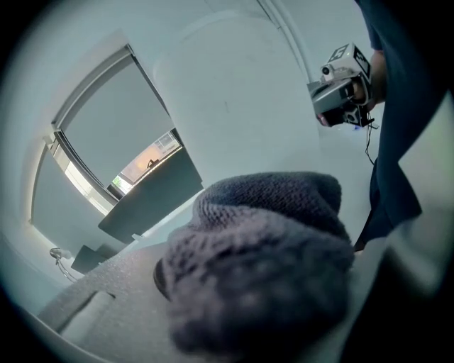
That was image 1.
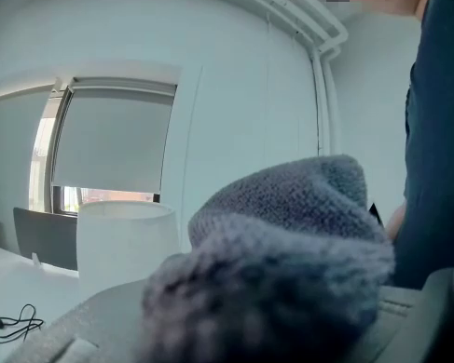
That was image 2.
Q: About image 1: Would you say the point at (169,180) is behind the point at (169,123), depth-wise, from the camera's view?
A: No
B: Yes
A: A: No
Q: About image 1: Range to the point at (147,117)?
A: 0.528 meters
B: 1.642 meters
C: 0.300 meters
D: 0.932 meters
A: A: 0.528 meters
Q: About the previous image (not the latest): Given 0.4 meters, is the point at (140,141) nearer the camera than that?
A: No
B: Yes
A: A: No
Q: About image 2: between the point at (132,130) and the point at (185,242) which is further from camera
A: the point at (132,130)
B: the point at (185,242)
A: A: the point at (132,130)
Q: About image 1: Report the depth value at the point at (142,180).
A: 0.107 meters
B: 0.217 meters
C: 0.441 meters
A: C: 0.441 meters
